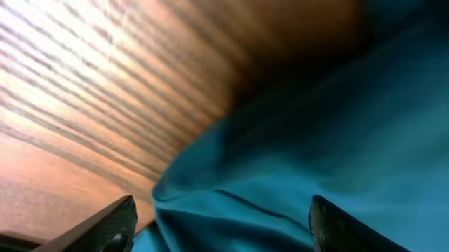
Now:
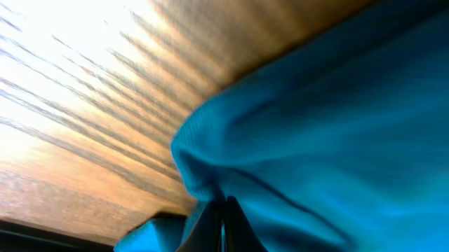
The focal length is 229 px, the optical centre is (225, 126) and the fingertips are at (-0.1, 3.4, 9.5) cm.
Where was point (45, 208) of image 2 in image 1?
[48, 221]
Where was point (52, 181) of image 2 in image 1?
[58, 193]
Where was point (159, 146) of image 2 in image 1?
[155, 159]
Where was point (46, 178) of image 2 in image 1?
[53, 190]
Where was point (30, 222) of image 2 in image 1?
[30, 235]
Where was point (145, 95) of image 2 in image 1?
[146, 117]
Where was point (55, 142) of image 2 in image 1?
[65, 156]
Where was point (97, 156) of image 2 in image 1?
[102, 168]
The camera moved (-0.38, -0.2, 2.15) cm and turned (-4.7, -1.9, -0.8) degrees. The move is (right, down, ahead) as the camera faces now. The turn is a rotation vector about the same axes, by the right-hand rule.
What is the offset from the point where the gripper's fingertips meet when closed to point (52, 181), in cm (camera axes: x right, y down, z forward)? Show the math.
In image 1: (58, 193)
Lens distortion: small
With the camera's turn undone = (58, 193) rotated by (4.7, 1.9, 0.8) degrees = (72, 170)
Parallax in x = 72 - 52 = 20 px
Pixels from centre = 72 - 225 = -153 px
Depth = (focal length * move right - pixels from centre * move ahead) / parallax = (229 * (-0.38) - (-153) * 2.15) / 20 = (-87.02 - (-328.95)) / 20 = 241.93 / 20 = 12.1 cm
Right of the camera = (x - centre x) * depth / focal length = (52 - 225) * 12.1 / 229 = -9.1 cm
Down from the camera = (y - centre y) * depth / focal length = (181 - 126) * 12.1 / 229 = 2.9 cm
Offset = (right, down, depth) - fingertips = (-9.1, 2.9, 12.1) - (-0.1, 3.4, 9.5) = (-9.0, -0.5, 2.6) cm
Between the fingers? no
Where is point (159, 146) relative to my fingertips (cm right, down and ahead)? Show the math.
In image 1: (155, 159)
Lens distortion: small
With the camera's turn undone = (155, 159) rotated by (4.7, 1.9, 0.8) degrees = (163, 139)
Parallax in y = 139 - 146 = -7 px, too small to triangulate
Depth by eye ≈ 9.8 cm
Right of the camera = (x - centre x) * depth / focal length = (159 - 225) * 9.8 / 229 = -2.8 cm
Down from the camera = (y - centre y) * depth / focal length = (146 - 126) * 9.8 / 229 = 0.9 cm
Offset = (right, down, depth) - fingertips = (-2.8, 0.9, 9.8) - (-0.1, 3.4, 9.5) = (-2.7, -2.5, 0.3) cm
Between the fingers? no
